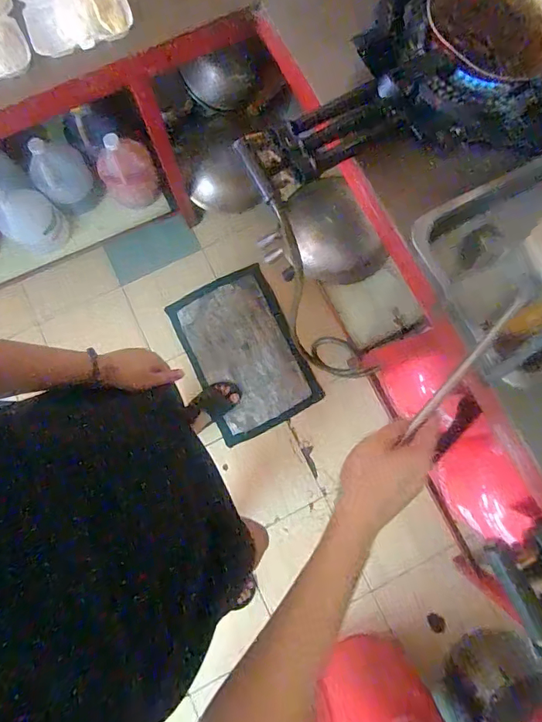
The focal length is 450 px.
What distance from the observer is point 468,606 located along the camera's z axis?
149.1 centimetres

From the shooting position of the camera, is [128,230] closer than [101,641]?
No

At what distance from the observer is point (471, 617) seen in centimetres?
148.0

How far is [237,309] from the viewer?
153.7cm

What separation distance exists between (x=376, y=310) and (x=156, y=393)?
0.94 metres

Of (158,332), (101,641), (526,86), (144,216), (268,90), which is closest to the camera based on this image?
(101,641)

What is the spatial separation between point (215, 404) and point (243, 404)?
9.5cm

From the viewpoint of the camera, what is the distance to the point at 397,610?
154.3 centimetres

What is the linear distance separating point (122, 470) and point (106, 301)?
1091 mm

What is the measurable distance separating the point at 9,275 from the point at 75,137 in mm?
511

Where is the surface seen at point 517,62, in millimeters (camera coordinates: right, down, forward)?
(359, -437, 611)

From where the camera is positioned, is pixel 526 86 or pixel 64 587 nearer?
pixel 64 587

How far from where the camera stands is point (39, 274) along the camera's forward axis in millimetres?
1437

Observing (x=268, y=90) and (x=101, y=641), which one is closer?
(x=101, y=641)

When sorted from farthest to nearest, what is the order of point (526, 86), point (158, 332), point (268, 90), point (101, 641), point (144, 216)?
point (158, 332), point (144, 216), point (268, 90), point (526, 86), point (101, 641)

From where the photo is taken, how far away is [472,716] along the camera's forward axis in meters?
1.32

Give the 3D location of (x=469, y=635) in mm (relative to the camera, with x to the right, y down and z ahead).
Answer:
(575, 779, 1465)

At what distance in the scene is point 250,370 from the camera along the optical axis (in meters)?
1.53

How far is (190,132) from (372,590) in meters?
1.56

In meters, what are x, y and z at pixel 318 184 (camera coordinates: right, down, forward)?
(0.141, -0.539, 1.301)

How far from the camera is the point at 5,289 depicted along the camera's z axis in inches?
56.05

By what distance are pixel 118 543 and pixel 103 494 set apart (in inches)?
2.41

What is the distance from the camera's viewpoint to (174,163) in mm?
1363
